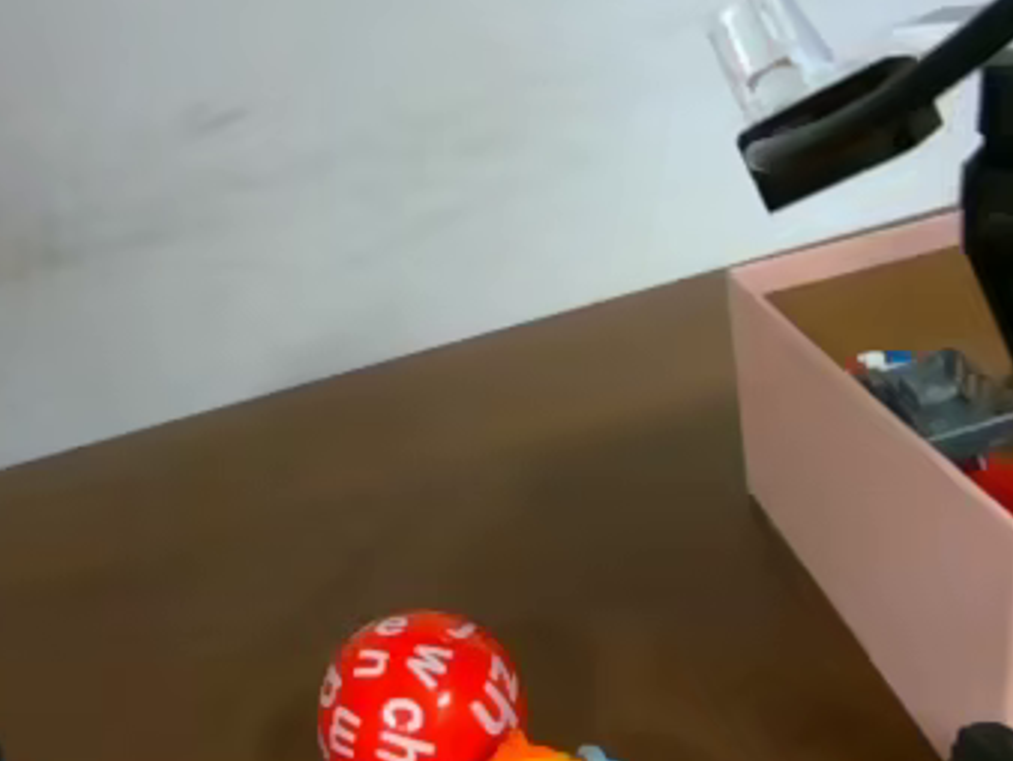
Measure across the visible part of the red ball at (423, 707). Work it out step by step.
True span: about 6.0 cm
Edges: (319, 707), (522, 707)
Span in pixels = 522 - 319 = 203 px
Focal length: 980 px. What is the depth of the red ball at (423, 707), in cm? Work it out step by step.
Distance from the camera = focal length * true span / span in pixels = 980 * 6.0 / 203 = 29.0 cm
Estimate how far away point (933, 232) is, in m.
0.369
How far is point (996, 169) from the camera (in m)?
0.198
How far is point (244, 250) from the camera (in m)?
0.595
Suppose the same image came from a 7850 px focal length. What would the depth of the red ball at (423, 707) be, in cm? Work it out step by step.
Distance from the camera = focal length * true span / span in pixels = 7850 * 6.0 / 203 = 232.0 cm
